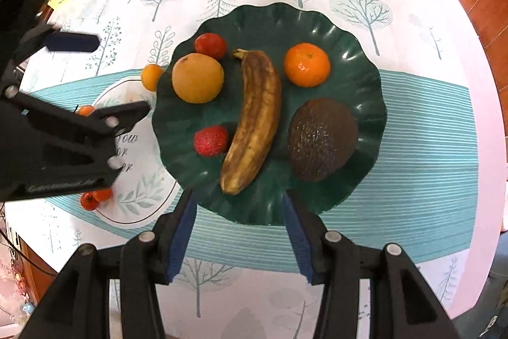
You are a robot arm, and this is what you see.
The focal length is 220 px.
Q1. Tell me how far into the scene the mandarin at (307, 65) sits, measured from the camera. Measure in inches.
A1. I'd estimate 7.3 inches.

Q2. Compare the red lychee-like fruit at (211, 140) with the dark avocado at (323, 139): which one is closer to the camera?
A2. Pretty sure it's the dark avocado.

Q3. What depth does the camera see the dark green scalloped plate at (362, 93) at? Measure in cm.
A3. Maybe 18.9 centimeters.

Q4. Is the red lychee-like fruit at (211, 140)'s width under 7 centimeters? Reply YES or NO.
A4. YES

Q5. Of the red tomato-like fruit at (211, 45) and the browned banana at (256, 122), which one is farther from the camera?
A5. That would be the red tomato-like fruit.

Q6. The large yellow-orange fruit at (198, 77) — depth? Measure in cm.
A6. About 19.4 centimeters.

